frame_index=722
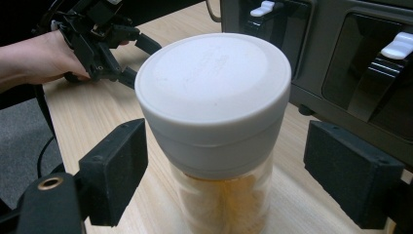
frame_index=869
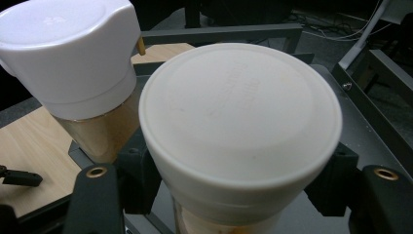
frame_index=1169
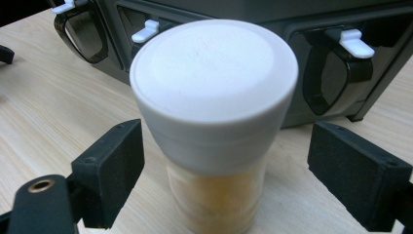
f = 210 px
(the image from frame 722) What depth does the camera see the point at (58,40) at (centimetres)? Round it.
Approx. 27 cm.

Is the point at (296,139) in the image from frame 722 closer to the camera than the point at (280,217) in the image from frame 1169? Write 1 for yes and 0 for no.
0

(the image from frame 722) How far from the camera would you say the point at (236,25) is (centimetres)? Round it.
Approx. 27 cm.

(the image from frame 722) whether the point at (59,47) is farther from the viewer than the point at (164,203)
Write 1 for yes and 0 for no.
1

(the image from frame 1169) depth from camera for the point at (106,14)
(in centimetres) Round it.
Approx. 18 cm.

